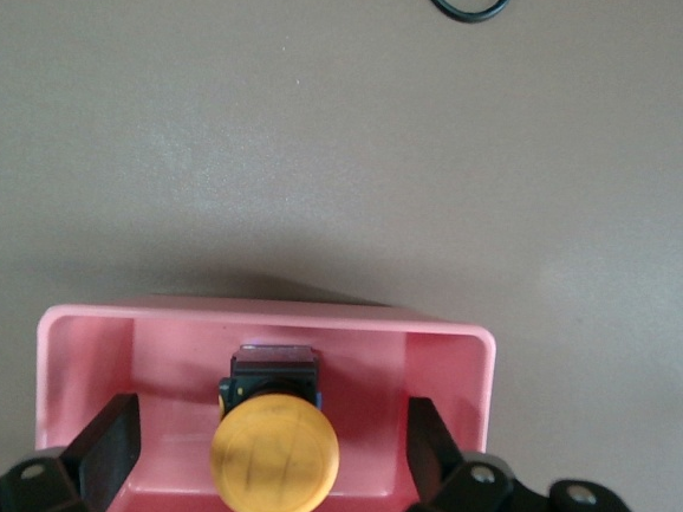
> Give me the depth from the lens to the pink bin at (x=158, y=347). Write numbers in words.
twenty-one centimetres
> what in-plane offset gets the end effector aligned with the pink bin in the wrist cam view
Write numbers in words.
six centimetres to the left and one centimetre up
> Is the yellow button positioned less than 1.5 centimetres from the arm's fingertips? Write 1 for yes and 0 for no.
0
